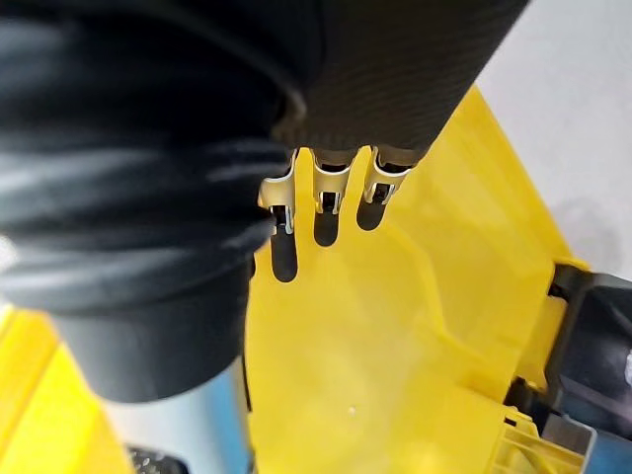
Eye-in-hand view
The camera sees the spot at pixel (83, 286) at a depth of 4.5 cm.
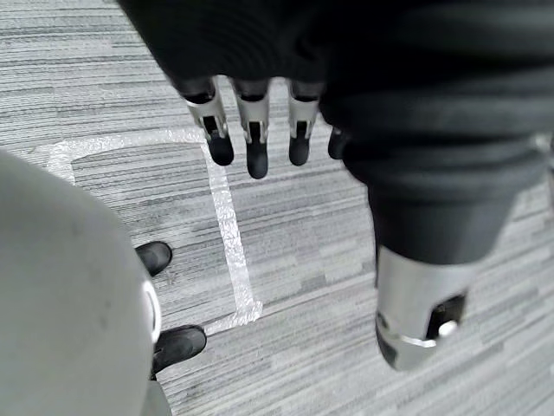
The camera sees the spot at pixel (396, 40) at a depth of 4.2 cm.
